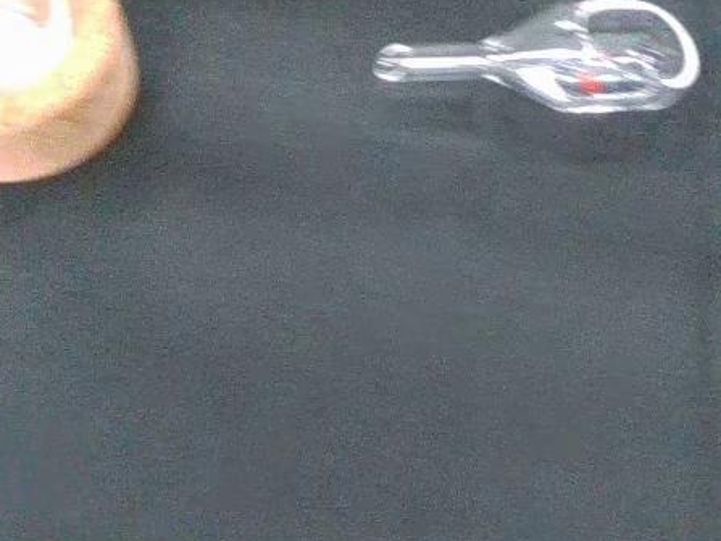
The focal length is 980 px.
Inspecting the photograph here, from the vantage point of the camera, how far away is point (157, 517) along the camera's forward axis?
0.280 meters

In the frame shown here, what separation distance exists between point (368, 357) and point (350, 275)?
0.091ft

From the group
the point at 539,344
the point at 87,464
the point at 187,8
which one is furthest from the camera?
the point at 187,8

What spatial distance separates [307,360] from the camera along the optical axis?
0.300 m

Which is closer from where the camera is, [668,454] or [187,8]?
[668,454]

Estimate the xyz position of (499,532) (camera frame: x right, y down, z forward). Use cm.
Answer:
(4.0, 7.6, 28.4)

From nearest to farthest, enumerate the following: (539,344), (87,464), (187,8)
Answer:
(87,464) → (539,344) → (187,8)

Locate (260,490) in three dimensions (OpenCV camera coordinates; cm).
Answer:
(-2.9, 6.3, 28.5)

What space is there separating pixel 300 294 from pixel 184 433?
55 millimetres

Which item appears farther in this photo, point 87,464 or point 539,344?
point 539,344

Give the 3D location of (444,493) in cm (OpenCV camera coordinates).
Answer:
(2.5, 6.5, 28.8)

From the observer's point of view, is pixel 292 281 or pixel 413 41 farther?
pixel 413 41

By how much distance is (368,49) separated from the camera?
345 millimetres

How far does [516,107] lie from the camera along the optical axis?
341 mm

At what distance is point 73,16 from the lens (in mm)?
307

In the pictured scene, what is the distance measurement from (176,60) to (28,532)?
15.8cm

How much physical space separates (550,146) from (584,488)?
0.383 ft

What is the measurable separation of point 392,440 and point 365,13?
0.503 ft

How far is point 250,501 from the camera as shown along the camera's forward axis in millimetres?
283

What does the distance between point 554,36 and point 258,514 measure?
0.191 metres

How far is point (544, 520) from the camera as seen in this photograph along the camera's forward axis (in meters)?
0.287

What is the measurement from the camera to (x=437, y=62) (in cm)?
33.9

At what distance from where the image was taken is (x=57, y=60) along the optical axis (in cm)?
30.1
